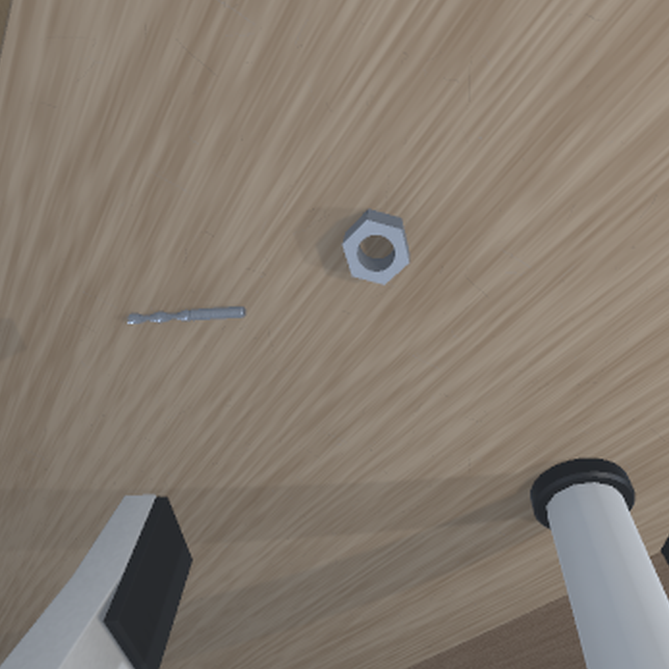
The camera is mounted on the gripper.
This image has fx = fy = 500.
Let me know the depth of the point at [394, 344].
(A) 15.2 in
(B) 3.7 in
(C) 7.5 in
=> (A)
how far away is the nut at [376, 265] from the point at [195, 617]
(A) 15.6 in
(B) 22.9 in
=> (B)
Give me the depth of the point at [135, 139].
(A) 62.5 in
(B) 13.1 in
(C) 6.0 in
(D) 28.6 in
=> (B)
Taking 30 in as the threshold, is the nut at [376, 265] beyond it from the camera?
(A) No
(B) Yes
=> (A)
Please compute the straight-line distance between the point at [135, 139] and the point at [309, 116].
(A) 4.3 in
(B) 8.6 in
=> (A)
